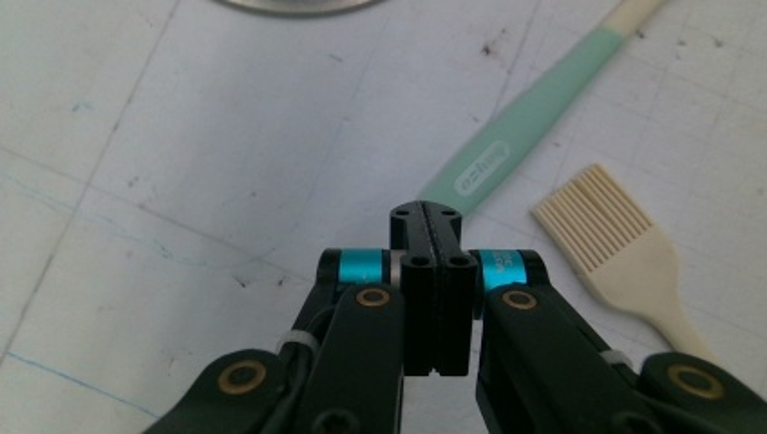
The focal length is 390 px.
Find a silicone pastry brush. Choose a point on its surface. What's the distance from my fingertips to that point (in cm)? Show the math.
Where the fingertips would meet: at (417, 242), depth ≈ 11.4 cm
Silicone pastry brush: at (615, 246), depth ≈ 13.8 cm
Ahead = object depth - fingertip depth = 13.8 - 11.4 = 2.4 cm
Right of the fingertips ≈ 7.3 cm
Down from the fingertips ≈ 0.3 cm
Distance = √(ahead² + right² + down²) = √(2.4² + 7.3² + 0.3²) = 7.7 cm
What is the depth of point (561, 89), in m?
0.14
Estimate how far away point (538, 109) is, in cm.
14.1
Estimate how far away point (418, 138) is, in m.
0.14
